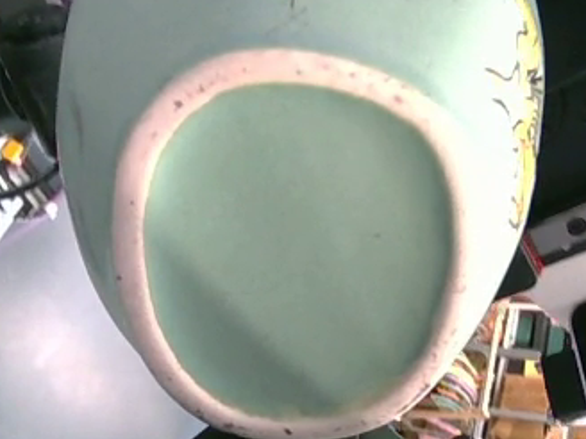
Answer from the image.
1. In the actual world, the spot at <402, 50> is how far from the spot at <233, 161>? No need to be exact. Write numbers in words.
two centimetres
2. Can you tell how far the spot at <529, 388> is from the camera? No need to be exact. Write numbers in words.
three hundred thirty-three centimetres
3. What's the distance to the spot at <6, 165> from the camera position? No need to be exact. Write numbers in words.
fifty-two centimetres
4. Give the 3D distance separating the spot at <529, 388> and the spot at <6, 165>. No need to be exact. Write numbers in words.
three hundred twenty-five centimetres
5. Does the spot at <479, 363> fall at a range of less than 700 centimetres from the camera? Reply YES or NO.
YES
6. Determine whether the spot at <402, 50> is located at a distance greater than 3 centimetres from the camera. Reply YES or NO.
YES
